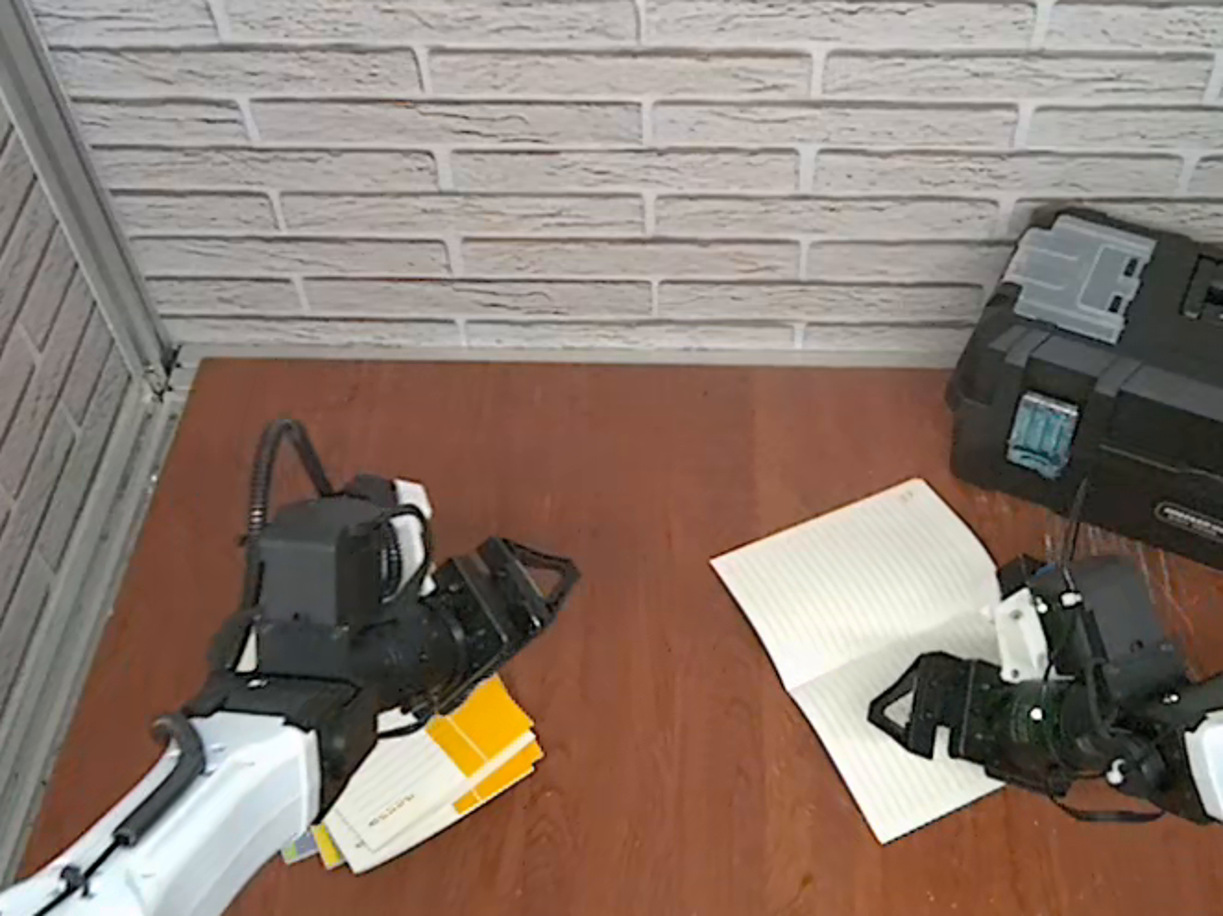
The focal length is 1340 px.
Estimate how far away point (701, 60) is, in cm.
104.1
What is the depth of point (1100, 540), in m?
1.107
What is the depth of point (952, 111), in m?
1.075
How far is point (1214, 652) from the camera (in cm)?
104.0
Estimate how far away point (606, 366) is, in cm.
125.0
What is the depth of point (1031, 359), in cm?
101.0
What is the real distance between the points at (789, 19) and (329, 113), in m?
0.376
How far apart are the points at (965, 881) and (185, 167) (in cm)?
84.5
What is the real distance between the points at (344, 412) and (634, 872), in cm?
51.4
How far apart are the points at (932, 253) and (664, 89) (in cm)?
28.3
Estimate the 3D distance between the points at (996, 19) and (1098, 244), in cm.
19.4
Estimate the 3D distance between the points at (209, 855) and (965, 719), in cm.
46.5
